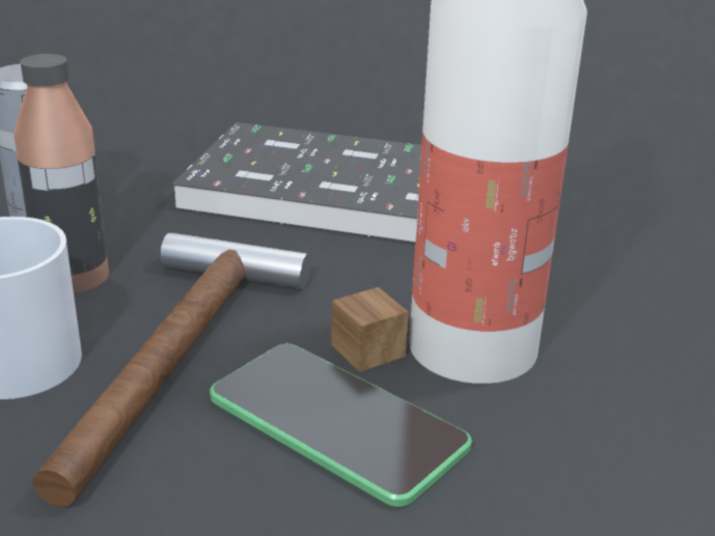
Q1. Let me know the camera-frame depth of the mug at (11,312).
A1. 0.576 m

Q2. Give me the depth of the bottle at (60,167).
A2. 0.668 m

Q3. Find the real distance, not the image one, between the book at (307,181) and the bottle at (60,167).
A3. 0.236 m

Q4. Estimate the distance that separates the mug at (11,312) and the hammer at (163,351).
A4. 0.093 m

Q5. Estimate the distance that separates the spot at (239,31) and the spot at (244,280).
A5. 0.673 m

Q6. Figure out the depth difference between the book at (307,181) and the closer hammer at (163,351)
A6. 0.230 m

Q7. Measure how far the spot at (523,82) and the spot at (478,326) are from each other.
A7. 0.158 m

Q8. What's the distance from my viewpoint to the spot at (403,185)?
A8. 0.841 m

